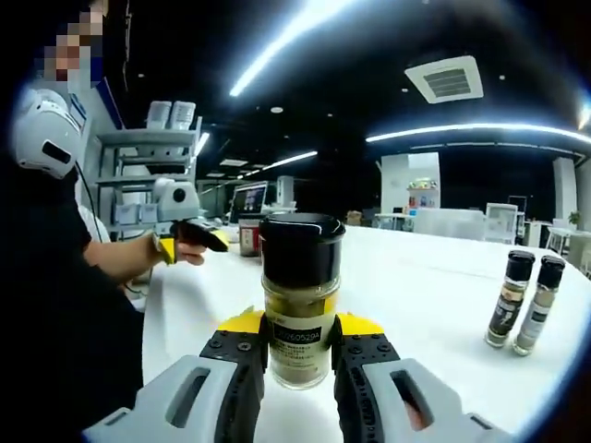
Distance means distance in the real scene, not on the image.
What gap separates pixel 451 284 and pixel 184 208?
52.2cm

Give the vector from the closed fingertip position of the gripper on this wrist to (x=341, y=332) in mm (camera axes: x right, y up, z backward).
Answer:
(9, 1, 44)

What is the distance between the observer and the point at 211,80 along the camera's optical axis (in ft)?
6.585

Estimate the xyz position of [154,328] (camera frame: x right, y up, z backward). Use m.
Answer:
(-0.185, -0.135, -0.170)

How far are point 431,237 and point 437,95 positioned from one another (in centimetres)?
227.1

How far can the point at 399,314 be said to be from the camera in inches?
9.05

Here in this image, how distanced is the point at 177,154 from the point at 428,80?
13.094 feet

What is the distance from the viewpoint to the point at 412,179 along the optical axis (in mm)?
3471

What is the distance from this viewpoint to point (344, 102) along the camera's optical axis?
264.7 cm

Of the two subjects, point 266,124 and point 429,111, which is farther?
point 266,124

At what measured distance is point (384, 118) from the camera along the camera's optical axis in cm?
292.9

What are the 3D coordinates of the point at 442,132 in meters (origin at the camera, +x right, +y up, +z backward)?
(3.122, 1.960, -3.067)

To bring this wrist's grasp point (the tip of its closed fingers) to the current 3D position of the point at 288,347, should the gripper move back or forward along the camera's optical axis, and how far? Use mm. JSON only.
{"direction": "back", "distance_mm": 43}

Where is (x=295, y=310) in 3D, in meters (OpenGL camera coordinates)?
(-0.002, -0.039, -0.080)

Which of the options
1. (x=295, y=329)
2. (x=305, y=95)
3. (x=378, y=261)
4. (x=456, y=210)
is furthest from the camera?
(x=305, y=95)

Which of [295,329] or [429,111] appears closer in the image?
[295,329]

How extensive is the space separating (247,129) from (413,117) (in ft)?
10.884

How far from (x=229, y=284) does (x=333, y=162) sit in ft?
18.328

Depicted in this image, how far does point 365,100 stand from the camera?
2464 millimetres

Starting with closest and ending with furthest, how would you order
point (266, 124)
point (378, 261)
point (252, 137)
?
point (378, 261) → point (266, 124) → point (252, 137)

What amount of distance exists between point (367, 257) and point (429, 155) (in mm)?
3895

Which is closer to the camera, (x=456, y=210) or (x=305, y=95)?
(x=456, y=210)

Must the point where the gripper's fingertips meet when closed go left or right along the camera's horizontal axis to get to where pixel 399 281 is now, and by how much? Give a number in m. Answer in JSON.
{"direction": "right", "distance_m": 0.194}

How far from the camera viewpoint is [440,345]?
14.3 cm

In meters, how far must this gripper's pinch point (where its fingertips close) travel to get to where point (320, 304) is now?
0.050

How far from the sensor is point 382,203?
496.4 cm

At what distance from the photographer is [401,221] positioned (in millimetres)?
3736
